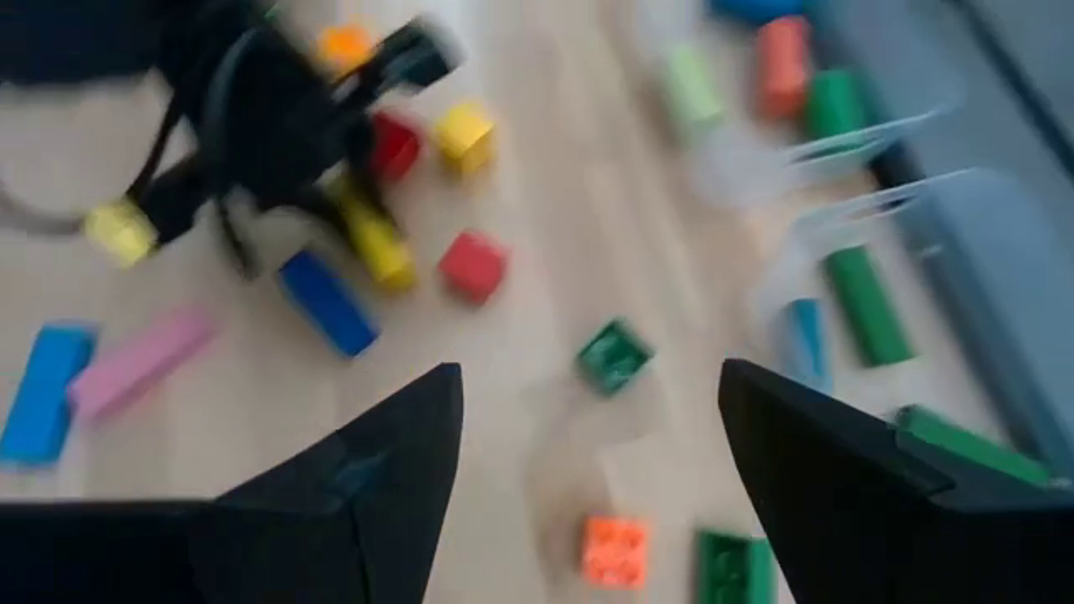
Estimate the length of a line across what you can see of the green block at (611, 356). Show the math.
Actual size ≈ 3.2 cm
Endpoints: (593, 338), (633, 379)
Size in the image = sqrt((633 - 593)^2 + (379 - 338)^2) = 57 px
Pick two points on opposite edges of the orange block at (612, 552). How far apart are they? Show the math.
Actual size ≈ 3.5 cm
Endpoints: (579, 550), (646, 554)
Size in the image = sqrt((646 - 579)^2 + (554 - 550)^2) = 67 px
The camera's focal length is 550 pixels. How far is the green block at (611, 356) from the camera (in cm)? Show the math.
Distance = focal length * actual size / size in the image = 550 * 3.2 / 57 = 30.9 cm
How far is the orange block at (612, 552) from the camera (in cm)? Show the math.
Distance = focal length * actual size / size in the image = 550 * 3.5 / 67 = 28.7 cm
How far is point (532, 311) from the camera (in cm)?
34.1
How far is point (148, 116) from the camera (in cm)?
37.9
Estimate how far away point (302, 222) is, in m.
0.36
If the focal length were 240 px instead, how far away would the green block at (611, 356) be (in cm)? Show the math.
Distance = focal length * actual size / size in the image = 240 * 3.2 / 57 = 13.5 cm
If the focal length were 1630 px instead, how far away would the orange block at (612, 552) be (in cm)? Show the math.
Distance = focal length * actual size / size in the image = 1630 * 3.5 / 67 = 85.1 cm
